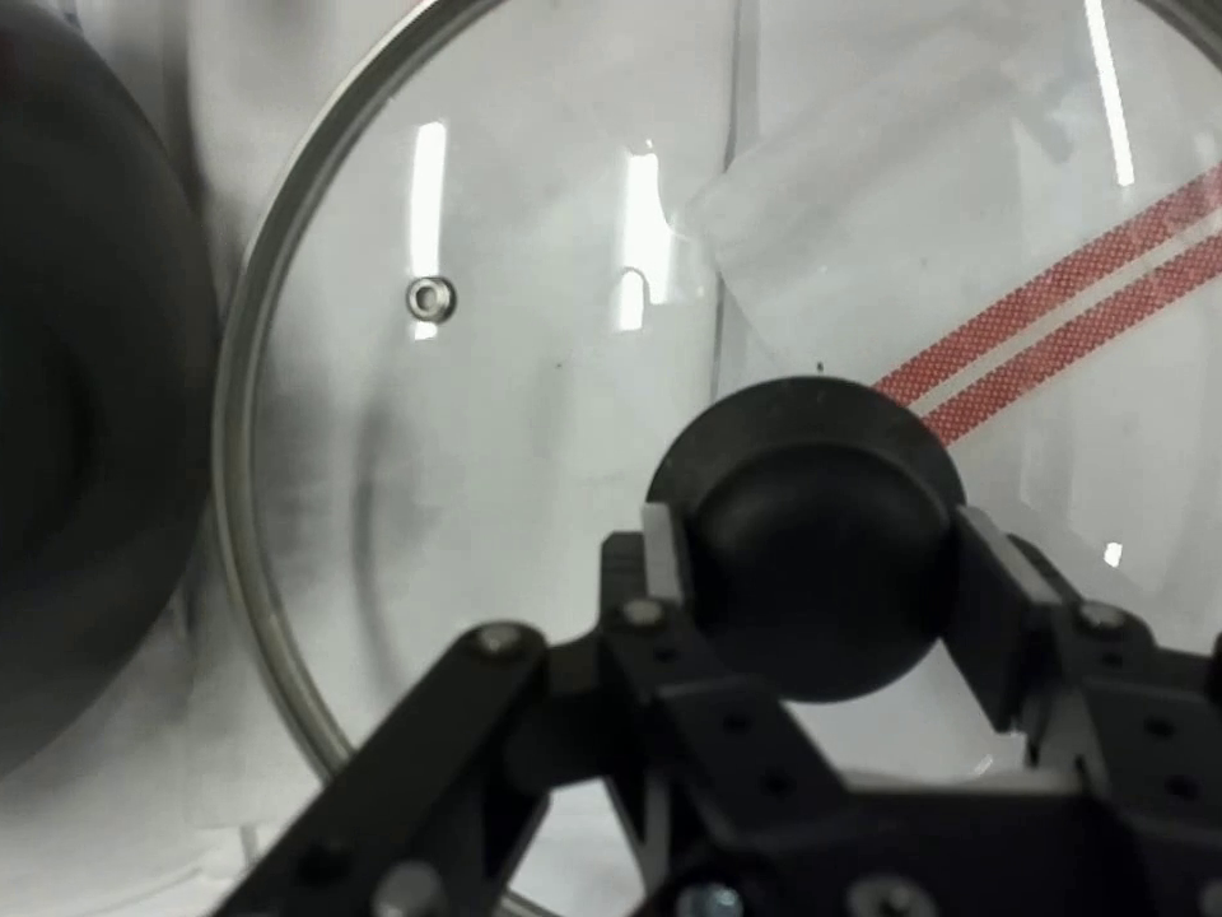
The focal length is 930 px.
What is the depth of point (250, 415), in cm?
21.1
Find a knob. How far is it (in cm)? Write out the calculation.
Position in the image: (812, 535)
Edge pixels: (763, 384), (882, 687)
Span in pixels = √((882 - 763)² + (687 - 384)²) = 326 px
True span ≈ 5.8 cm
Depth = focal length · true span / span in pixels = 930 · 5.8 / 326 = 16.5 cm
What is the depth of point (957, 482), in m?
0.168
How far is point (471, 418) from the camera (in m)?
0.263
